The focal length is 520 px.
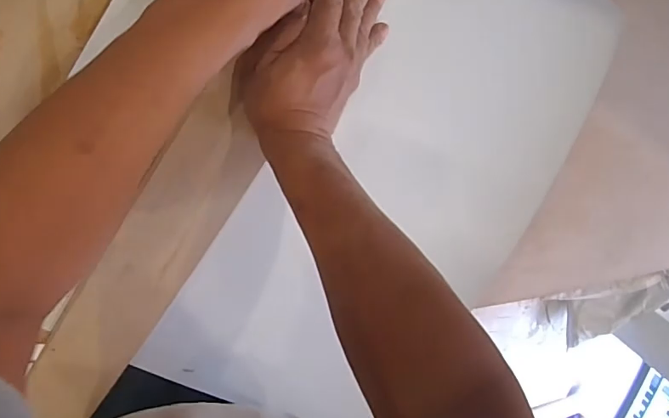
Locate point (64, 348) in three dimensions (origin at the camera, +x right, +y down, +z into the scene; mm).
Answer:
(-240, 132, 420)

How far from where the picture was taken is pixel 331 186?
13.92 inches

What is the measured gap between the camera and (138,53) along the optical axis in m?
0.265

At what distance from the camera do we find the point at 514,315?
6.451 ft

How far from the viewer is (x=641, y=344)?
2.187m

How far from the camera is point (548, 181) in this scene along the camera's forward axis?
1.944 feet

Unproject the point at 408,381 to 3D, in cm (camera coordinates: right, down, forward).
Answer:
(4.6, 9.5, 28.5)

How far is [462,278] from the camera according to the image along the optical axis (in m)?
0.599

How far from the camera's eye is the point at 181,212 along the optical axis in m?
0.418

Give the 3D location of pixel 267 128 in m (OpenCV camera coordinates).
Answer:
(-0.049, -0.060, 0.384)

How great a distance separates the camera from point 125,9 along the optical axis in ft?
1.163

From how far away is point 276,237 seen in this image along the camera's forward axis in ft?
1.636

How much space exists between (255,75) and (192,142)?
0.246 feet
